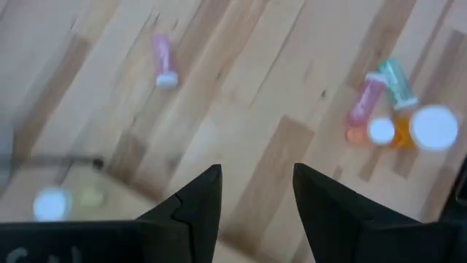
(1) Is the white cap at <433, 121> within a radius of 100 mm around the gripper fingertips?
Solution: no
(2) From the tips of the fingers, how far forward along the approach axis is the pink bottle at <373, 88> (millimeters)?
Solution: 194
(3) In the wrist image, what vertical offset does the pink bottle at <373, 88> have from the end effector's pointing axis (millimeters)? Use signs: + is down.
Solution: -10
